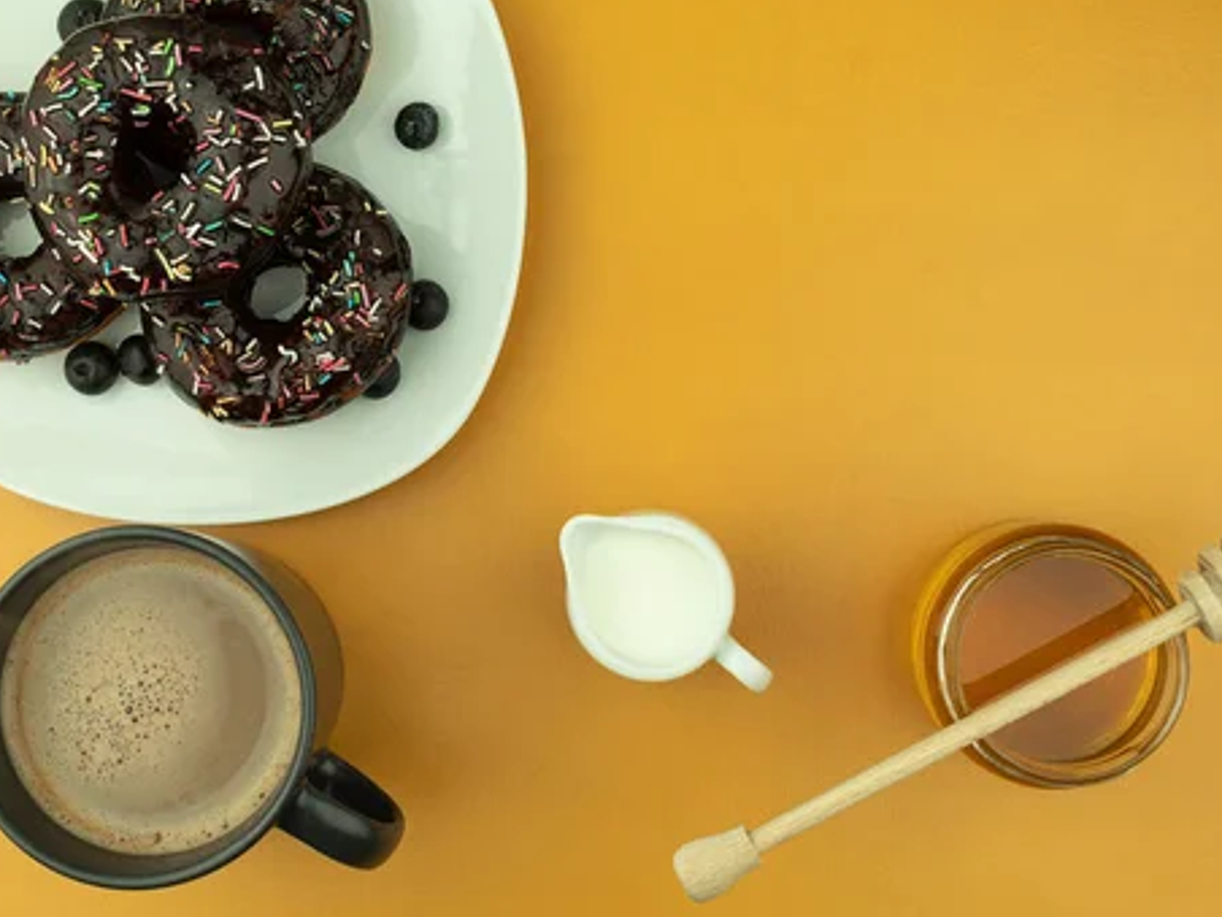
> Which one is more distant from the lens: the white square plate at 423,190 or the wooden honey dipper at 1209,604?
The white square plate.
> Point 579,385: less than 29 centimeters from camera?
No.
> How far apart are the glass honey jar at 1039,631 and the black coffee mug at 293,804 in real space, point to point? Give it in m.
0.216 meters.
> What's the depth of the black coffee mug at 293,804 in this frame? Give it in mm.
453 millimeters.
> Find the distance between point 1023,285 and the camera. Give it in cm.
54.0 centimeters.
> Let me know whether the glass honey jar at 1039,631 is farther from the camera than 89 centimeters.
No.
